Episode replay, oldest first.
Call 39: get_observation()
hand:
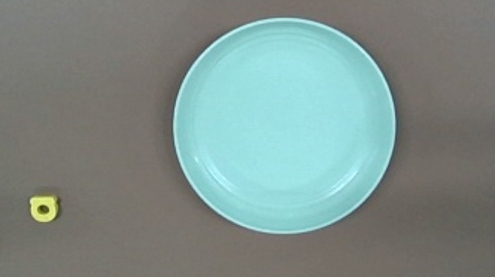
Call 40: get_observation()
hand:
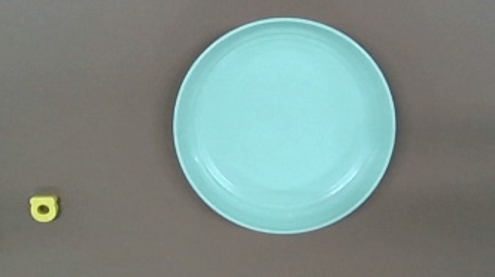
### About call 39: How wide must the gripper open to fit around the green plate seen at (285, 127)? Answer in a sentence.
The breadth of the green plate seen at (285, 127) is about 0.198 m.

